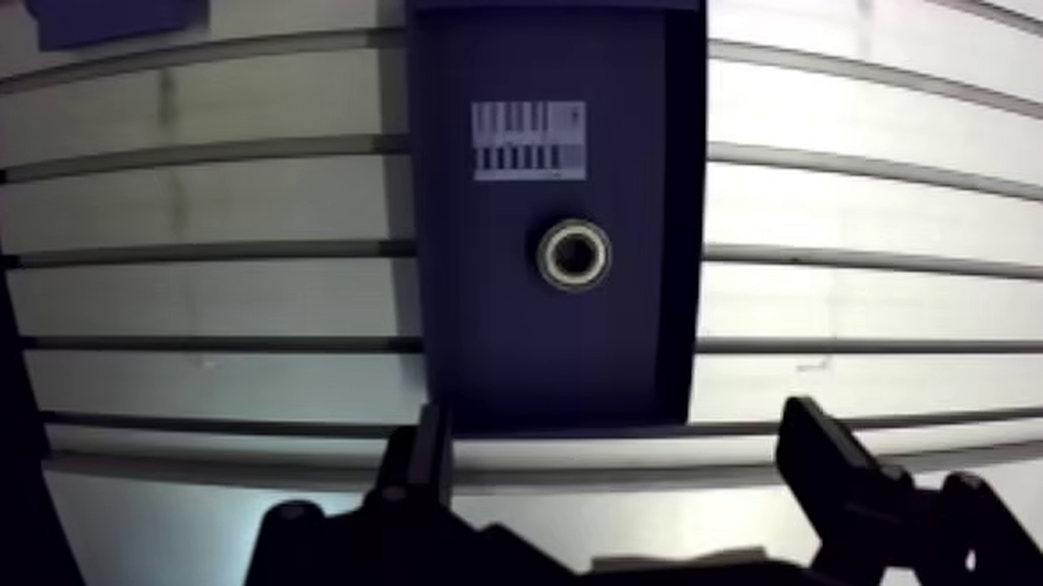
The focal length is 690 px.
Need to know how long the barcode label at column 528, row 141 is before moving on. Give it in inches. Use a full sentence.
Measured end to end, the barcode label at column 528, row 141 is approximately 2.0 in.
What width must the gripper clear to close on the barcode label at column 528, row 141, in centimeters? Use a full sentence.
The physical width of the barcode label at column 528, row 141 comes out to 3.6 cm.
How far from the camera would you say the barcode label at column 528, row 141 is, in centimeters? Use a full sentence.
The barcode label at column 528, row 141 is at a depth of 29.6 cm.
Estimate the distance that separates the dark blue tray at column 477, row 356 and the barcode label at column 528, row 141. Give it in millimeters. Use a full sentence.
In the real scene, the dark blue tray at column 477, row 356 and the barcode label at column 528, row 141 are separated by 107 mm, point to point.
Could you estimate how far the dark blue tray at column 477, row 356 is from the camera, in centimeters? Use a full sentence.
In this image, the depth of the dark blue tray at column 477, row 356 is roughly 33.5 cm.
